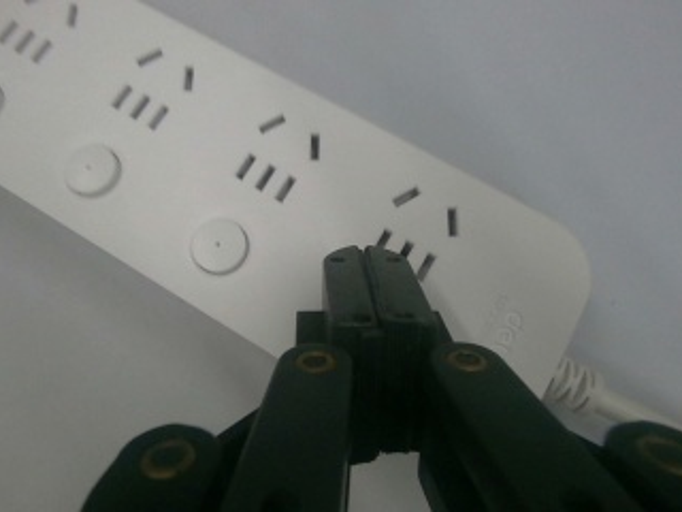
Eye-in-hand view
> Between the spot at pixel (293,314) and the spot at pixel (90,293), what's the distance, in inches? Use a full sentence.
Measured in 3D, the distance from the spot at pixel (293,314) to the spot at pixel (90,293) is 3.0 in.
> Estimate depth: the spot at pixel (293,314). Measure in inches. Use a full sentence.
Seen from the camera, the spot at pixel (293,314) lies at a depth of 4.6 in.
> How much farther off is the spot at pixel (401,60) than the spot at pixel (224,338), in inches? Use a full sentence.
Along the optical axis, the spot at pixel (401,60) is offset behind the spot at pixel (224,338) by 0.9 in.
